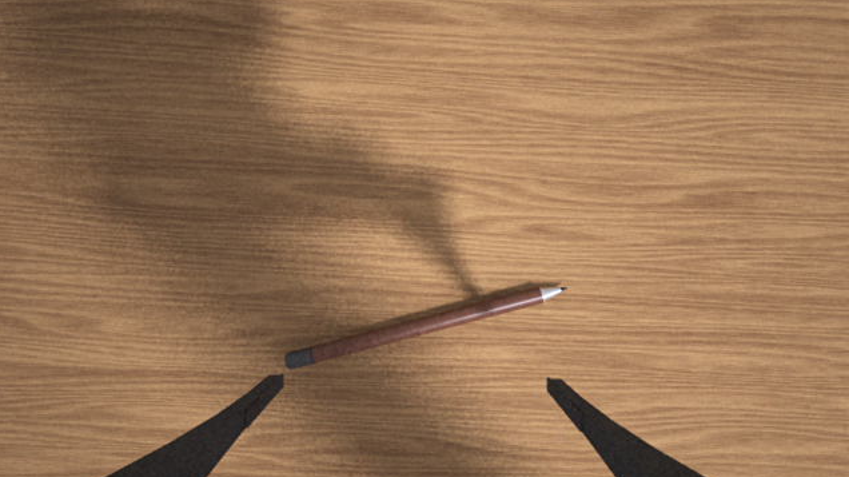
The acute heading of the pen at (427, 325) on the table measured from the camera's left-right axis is 15 degrees.
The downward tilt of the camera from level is 87 degrees.
